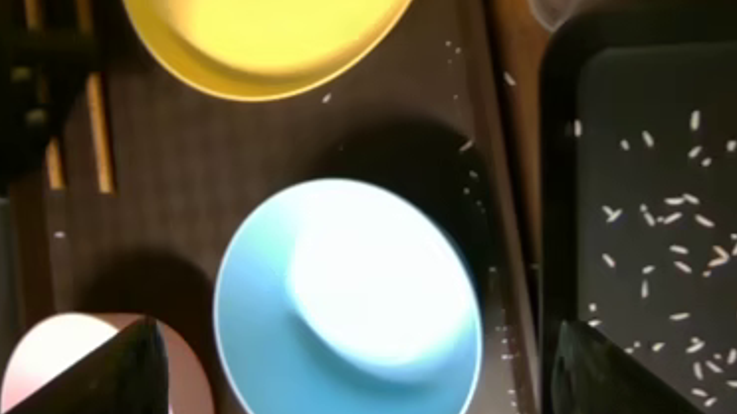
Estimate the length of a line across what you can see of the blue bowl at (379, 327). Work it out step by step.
True span ≈ 11.6 cm
Opposite edges: (214, 327), (480, 327)
Span in pixels = 480 − 214 = 266 px
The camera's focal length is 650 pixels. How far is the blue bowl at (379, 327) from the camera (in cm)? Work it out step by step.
Depth = focal length × true span / span in pixels = 650 × 11.6 / 266 = 28.3 cm
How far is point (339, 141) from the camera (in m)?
0.312
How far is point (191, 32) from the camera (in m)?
0.344
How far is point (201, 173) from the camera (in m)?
0.345
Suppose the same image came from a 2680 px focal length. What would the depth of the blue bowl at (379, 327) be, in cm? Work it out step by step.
Depth = focal length × true span / span in pixels = 2680 × 11.6 / 266 = 116.9 cm
